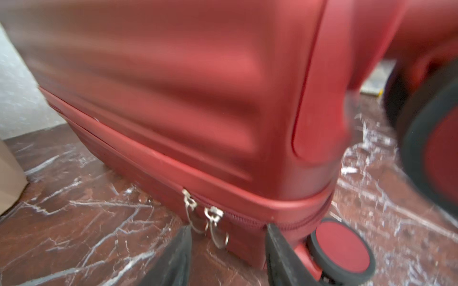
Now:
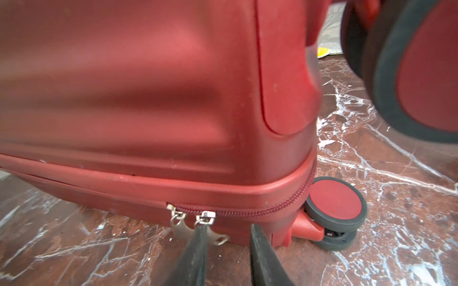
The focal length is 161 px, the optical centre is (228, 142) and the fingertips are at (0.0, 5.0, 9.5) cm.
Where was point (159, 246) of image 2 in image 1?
[180, 221]
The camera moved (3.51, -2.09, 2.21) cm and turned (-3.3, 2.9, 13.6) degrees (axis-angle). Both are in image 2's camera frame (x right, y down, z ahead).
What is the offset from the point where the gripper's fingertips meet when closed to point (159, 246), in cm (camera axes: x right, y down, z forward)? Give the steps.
Same point in image 1: (180, 221)
Lens distortion: small
With the camera's turn undone = (180, 221) rotated by (3.3, -2.9, -13.6) degrees = (191, 221)
Parallax in x = 191 - 159 = 32 px
Pixels from centre = 191 - 228 = -37 px
Depth = (focal length · move right - pixels from centre · move ahead) / parallax = (161 · 3.51 - (-37) · 2.21) / 32 = (565.11 - (-81.77)) / 32 = 646.88 / 32 = 20.2 cm
Right of the camera ≈ -8.6 cm
Down from the camera ≈ 12.3 cm
Offset = (right, down, depth) - fingertips = (-8.6, 12.3, 20.2) - (0.0, 5.0, 9.5) = (-8.6, 7.3, 10.7) cm
Between the fingers? no
